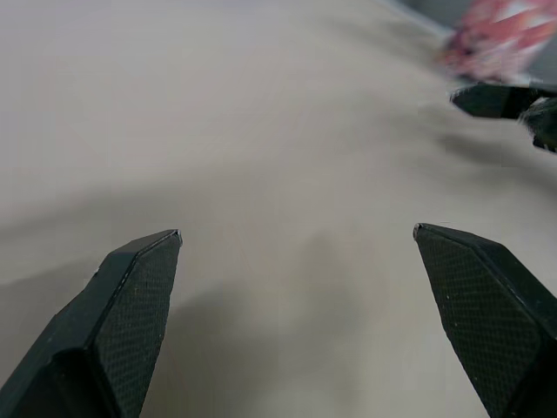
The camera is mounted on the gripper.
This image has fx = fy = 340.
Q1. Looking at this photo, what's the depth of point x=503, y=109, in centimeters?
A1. ~25.5 cm

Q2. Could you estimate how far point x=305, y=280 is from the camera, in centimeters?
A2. ~12.9 cm

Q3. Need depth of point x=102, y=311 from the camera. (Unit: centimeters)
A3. ~6.1 cm

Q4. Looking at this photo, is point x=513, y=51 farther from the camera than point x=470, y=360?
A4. yes

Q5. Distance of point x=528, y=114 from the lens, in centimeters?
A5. ~23.0 cm

